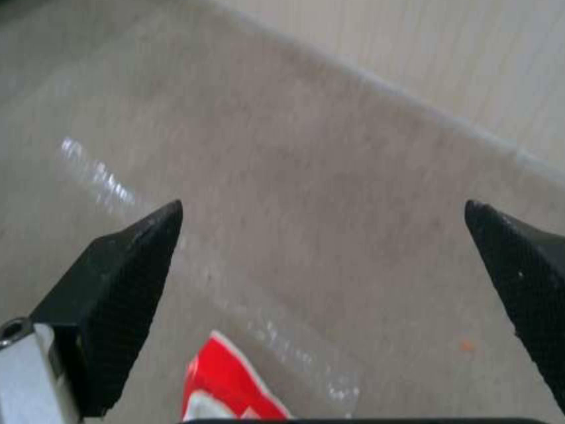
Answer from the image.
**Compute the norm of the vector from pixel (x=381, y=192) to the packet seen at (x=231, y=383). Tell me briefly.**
Pixel (x=381, y=192) and the packet seen at (x=231, y=383) are 0.329 m apart.

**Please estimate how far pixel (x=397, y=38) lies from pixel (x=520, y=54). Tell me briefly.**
Pixel (x=397, y=38) and pixel (x=520, y=54) are 0.194 m apart.

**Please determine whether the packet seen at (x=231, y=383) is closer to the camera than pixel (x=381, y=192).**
yes

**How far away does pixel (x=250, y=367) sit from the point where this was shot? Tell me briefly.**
Relative to the camera, pixel (x=250, y=367) sits at a depth of 0.376 m.

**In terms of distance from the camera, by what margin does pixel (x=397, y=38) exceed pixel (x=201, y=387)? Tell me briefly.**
Subtracting the depth of pixel (x=201, y=387) from that of pixel (x=397, y=38) gives 0.217 m.

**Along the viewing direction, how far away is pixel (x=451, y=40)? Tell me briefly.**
In this image, the depth of pixel (x=451, y=40) is roughly 0.527 m.

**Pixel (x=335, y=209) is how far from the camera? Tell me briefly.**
Measured from the camera, pixel (x=335, y=209) is 0.512 m away.

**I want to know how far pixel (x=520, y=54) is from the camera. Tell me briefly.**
Seen from the camera, pixel (x=520, y=54) lies at a depth of 0.486 m.

